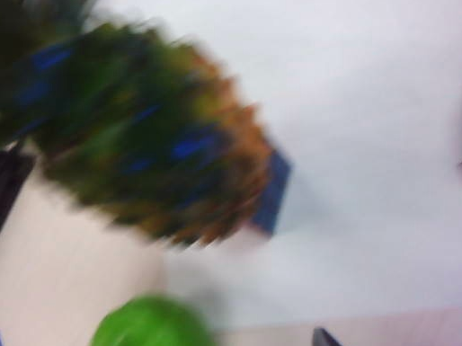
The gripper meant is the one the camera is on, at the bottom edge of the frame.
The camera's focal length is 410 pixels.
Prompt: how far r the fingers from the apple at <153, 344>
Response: The gap is 15.3 centimeters.

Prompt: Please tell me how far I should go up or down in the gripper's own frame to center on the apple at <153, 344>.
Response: It's 12.1 centimeters down in the gripper's frame.

